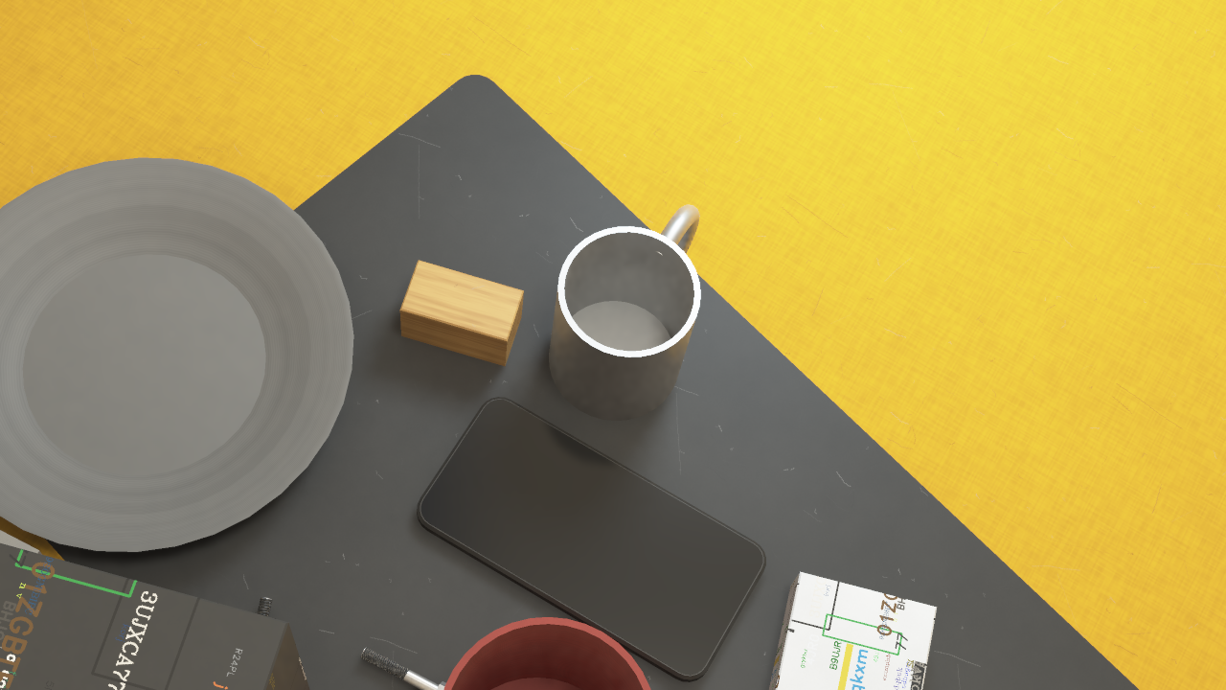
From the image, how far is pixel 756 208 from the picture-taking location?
97.9cm

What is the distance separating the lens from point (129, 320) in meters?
0.921

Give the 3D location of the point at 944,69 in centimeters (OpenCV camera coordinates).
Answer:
(18.3, -15.2, 102.2)

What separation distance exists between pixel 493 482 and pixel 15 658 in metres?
0.278

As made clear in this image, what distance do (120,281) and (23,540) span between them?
5.45 inches

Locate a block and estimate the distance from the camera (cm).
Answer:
(461, 312), 90.5 cm

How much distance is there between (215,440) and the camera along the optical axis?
2.956ft

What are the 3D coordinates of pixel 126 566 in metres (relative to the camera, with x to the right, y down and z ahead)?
(-0.230, 0.105, 0.877)

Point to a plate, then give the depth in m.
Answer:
(161, 353), 0.916 m

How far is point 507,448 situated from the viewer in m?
0.907

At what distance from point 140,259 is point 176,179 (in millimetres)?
44

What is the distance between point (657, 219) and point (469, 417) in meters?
0.148

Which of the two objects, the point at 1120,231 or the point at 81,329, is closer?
the point at 81,329

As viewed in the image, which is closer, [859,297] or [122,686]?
[122,686]

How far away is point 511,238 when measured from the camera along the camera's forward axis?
961mm

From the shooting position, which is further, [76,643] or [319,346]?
[319,346]

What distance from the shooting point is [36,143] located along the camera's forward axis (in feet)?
3.147

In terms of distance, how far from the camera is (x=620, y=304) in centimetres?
94.7

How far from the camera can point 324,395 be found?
0.897 m
